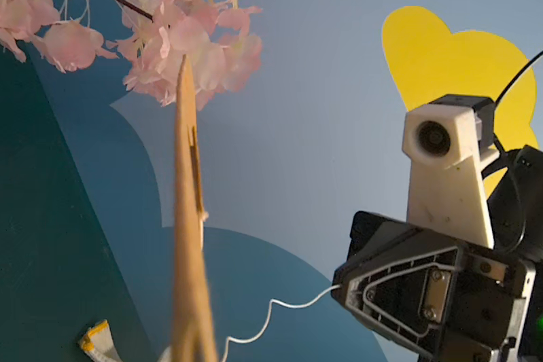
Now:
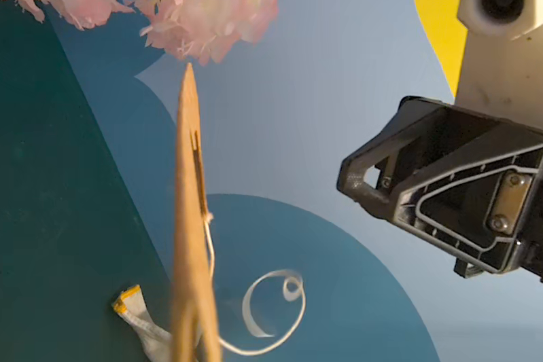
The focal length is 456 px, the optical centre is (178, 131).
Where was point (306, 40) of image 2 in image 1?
[280, 80]
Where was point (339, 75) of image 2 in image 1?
[312, 115]
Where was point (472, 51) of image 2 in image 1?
moved
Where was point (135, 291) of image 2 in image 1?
[103, 327]
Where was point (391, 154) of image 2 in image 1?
moved
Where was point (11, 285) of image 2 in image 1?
out of view
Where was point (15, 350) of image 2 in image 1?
out of view
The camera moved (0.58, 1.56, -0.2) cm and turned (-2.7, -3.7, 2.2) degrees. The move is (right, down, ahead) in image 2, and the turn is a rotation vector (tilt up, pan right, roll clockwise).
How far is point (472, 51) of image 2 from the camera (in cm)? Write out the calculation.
In image 1: it moved, so can't triangulate
Estimated depth: about 23.4 cm
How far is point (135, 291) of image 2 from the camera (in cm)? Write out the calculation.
In image 1: (103, 327)
Lens distortion: small, but non-square pixels can throw off triangulation
Estimated depth: about 59.6 cm
